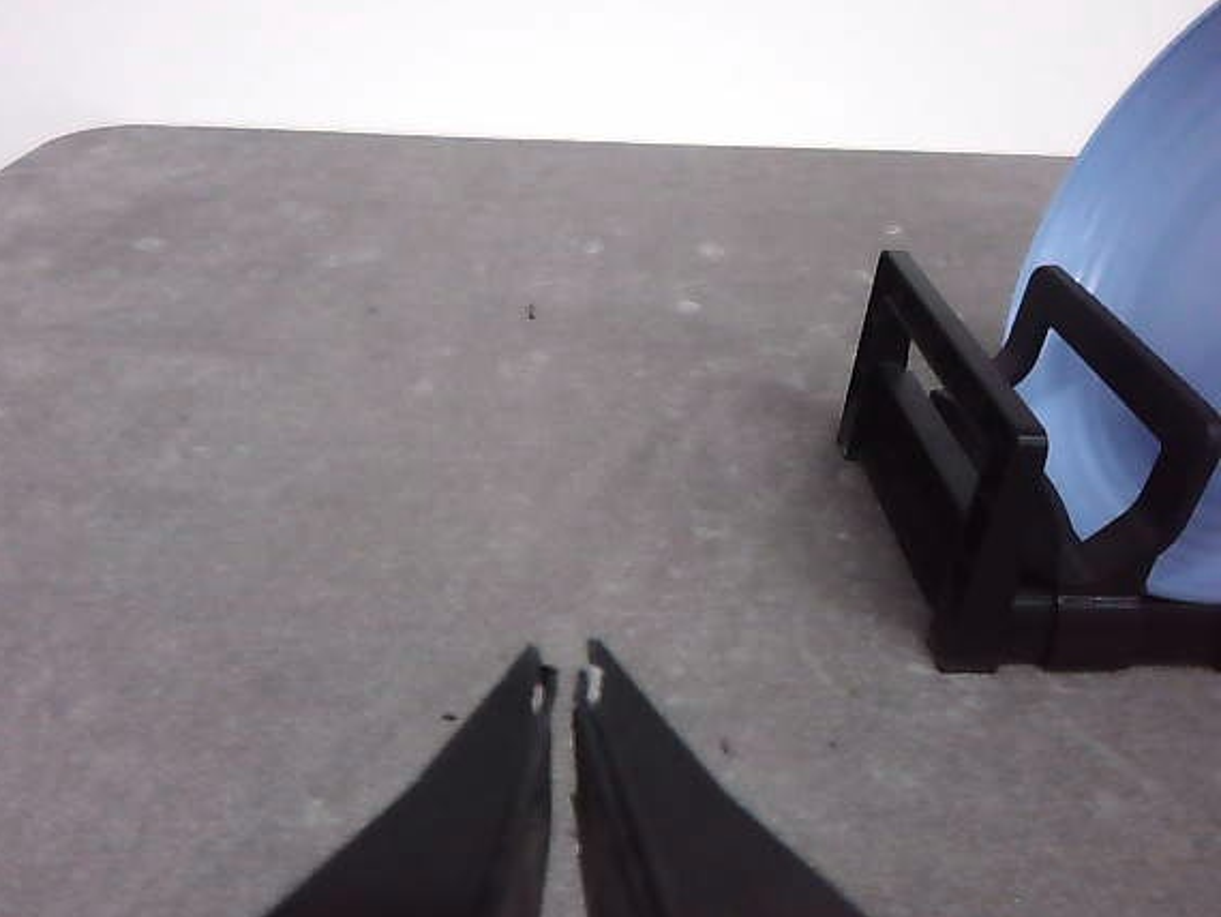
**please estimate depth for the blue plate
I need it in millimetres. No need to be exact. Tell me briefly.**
355 millimetres from the camera.

